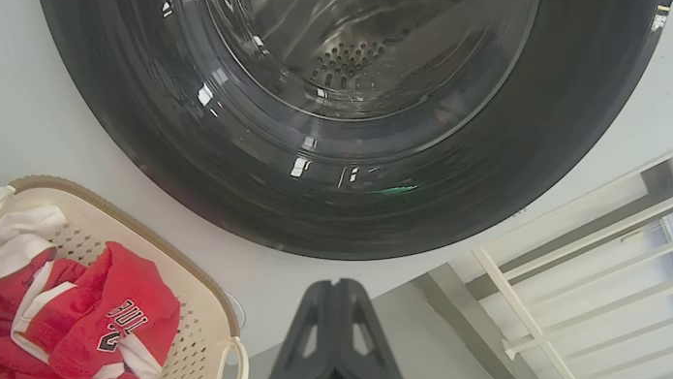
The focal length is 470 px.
Q1. Along the viewing direction, how far away is point column 152, row 340? Report lengths in meters.
A1. 0.479

Q2. how far away is point column 352, row 76 from the camera in this shot
Report lengths in meters.
A2. 0.489

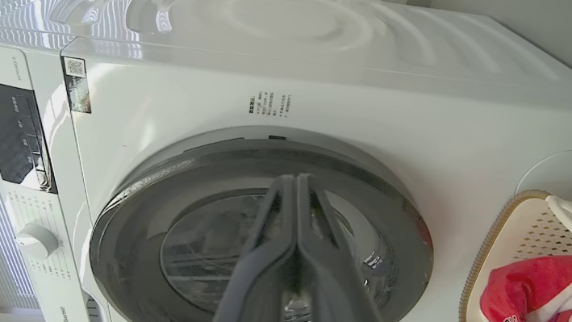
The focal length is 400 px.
Q3. Along the viewing direction, how far away is point column 468, row 197? Report lengths in meters.
A3. 0.543

Q4. how far away is point column 218, row 6 from the camera in this shot
Report lengths in meters.
A4. 0.659

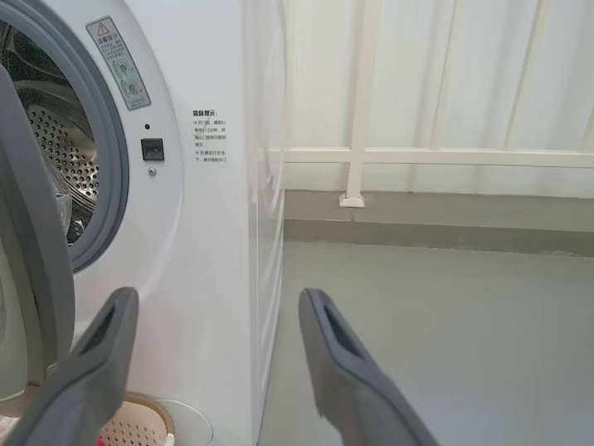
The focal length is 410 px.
Q5. Along the viewing direction, how far away is point column 426, row 124? Report lengths in meters.
A5. 1.395

Q6. how far away is point column 216, row 13 from the camera in this shot
Report lengths in meters.
A6. 0.336

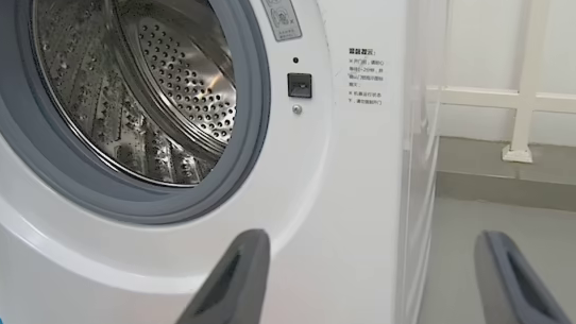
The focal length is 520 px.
Q7. Along the viewing direction, how far away is point column 190, row 158? Report lengths in meters.
A7. 0.938

Q8. how far away is point column 256, row 100 from the camera in this shot
Report lengths in meters.
A8. 0.500

